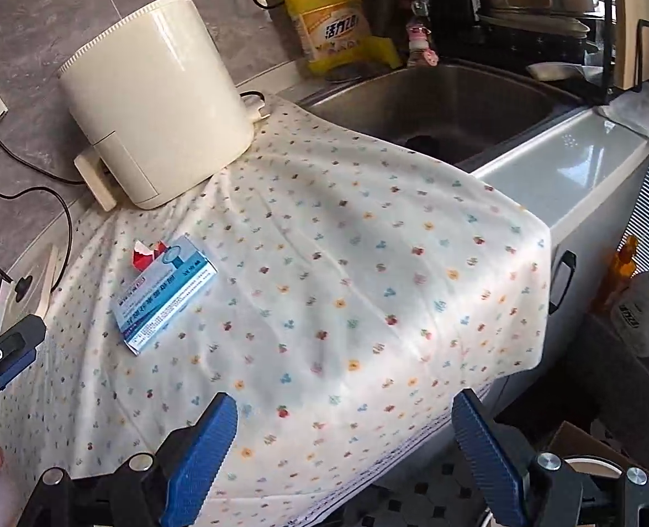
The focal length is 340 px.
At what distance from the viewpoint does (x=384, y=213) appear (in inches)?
10.51

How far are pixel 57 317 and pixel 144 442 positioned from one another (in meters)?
0.30

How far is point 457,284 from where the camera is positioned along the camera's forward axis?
211mm

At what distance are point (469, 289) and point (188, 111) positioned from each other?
0.36 meters

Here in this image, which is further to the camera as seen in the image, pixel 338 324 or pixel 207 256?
pixel 207 256

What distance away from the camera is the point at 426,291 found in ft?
0.70

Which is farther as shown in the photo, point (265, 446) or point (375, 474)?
point (375, 474)

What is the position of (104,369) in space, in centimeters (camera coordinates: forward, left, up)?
(27.0, 21.8, -9.6)

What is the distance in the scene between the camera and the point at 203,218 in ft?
1.21

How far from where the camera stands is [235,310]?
25.8 centimetres

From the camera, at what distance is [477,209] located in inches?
9.57

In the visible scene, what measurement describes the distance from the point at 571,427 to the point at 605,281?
1.144ft

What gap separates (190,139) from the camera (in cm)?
38.0

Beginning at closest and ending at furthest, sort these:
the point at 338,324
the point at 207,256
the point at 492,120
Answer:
the point at 338,324 < the point at 207,256 < the point at 492,120

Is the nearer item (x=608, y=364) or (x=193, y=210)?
(x=193, y=210)

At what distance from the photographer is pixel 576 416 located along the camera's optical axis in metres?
0.77

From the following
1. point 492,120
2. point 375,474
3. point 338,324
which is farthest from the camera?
point 492,120

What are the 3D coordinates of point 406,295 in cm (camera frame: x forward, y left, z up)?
(21.7, -5.4, -2.0)

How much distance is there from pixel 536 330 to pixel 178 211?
424 millimetres

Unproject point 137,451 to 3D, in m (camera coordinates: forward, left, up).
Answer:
(0.200, 0.145, -0.136)

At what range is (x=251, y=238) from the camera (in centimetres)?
31.3

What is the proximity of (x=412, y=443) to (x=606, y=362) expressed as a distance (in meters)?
0.70

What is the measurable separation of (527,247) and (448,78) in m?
0.43
